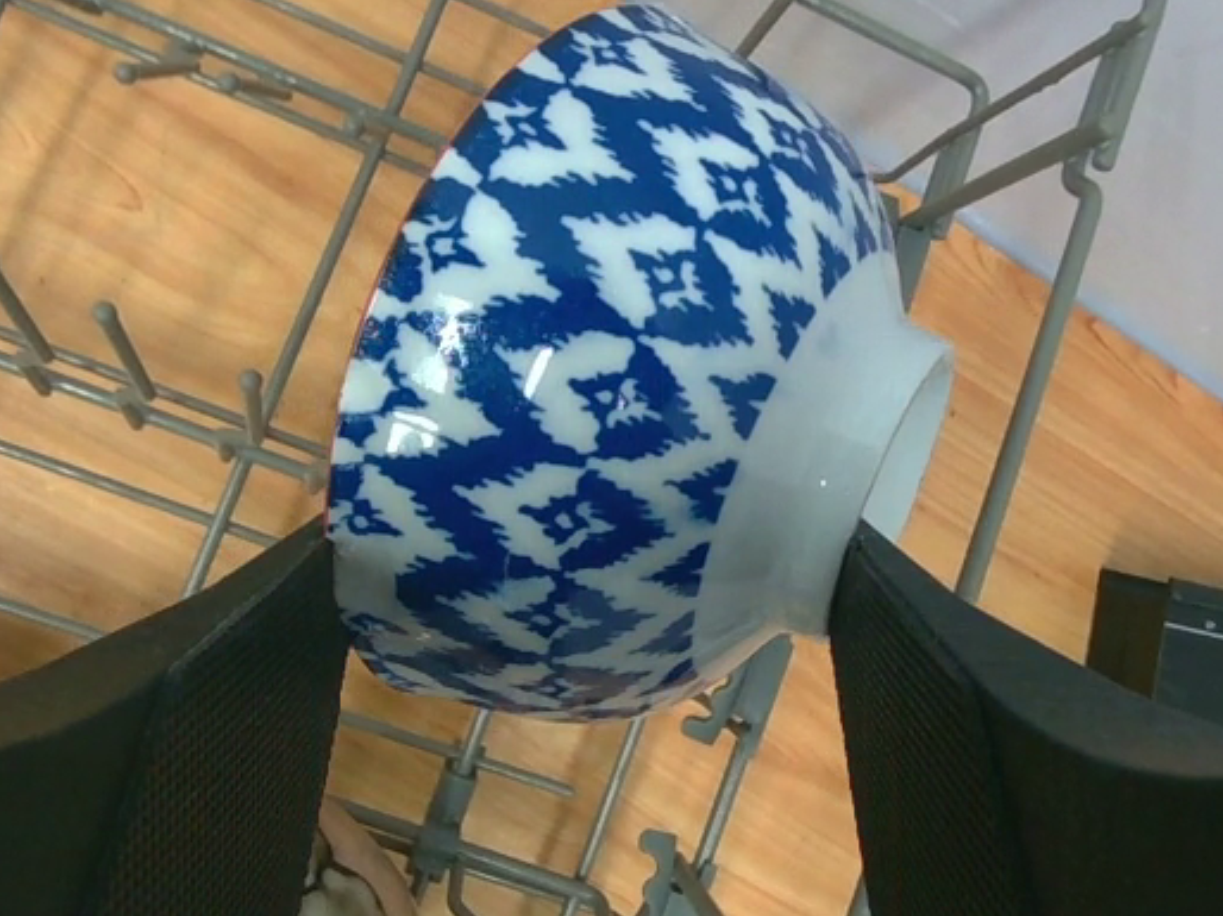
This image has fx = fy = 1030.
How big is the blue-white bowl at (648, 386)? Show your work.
True size ≈ 9.2 cm
Opposite edges: (509, 709), (777, 83)
Size in the image = √((777 − 509)² + (709 − 83)²) = 681 px
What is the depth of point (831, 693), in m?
0.35
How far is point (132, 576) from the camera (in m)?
0.31
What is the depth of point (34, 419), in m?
0.31
